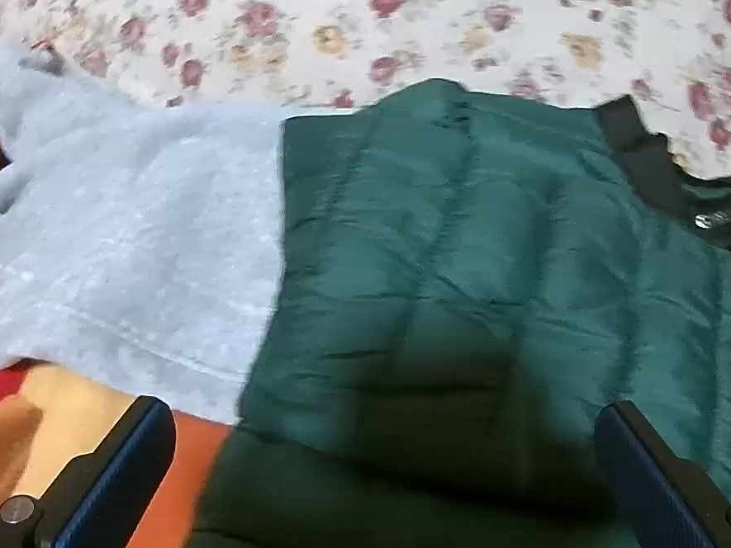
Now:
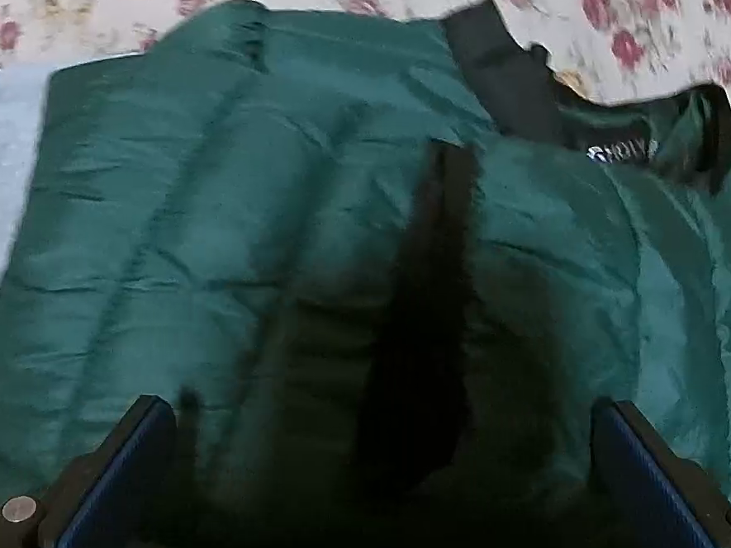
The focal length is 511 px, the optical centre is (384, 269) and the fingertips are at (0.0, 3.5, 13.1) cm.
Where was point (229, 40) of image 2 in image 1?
[445, 114]
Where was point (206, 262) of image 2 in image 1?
[475, 287]
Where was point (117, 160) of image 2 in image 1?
[385, 203]
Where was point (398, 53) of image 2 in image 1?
[570, 136]
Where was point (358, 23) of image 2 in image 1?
[539, 110]
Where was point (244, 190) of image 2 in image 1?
[494, 235]
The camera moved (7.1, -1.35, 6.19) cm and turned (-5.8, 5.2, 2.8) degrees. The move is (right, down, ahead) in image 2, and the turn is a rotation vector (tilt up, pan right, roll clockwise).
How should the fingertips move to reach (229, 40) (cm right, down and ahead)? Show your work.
Same point in image 1: (445, 114)
Lens distortion: too large to triangulate
Depth ≈ 19.6 cm
Right of the camera ≈ -6.6 cm
Down from the camera ≈ -9.8 cm
Offset = (right, down, depth) - fingertips = (-6.6, -9.8, 19.6) - (0.0, 3.5, 13.1) = (-6.6, -13.3, 6.5) cm
Would closing now pinch that exact spot? no
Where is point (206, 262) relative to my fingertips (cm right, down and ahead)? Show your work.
Same point in image 1: (475, 287)
Lens distortion: small
Without the rotation = (475, 287) rotated by (5.8, -5.2, -2.8) degrees = (427, 232)
Parallax in x = 427 - 206 = 221 px
Pixels from centre = 427 - 384 = 43 px
Depth = (focal length · move right - pixels from centre · move ahead) / parallax = (511 · 7.1 - 43 · 6.19) / 221 = (3628.1 - 266.17) / 221 = 3361.93 / 221 = 15.2 cm
Right of the camera ≈ -5.5 cm
Down from the camera ≈ -0.2 cm
Offset = (right, down, depth) - fingertips = (-5.5, -0.2, 15.2) - (0.0, 3.5, 13.1) = (-5.5, -3.7, 2.1) cm
Would closing now pinch that exact spot? no
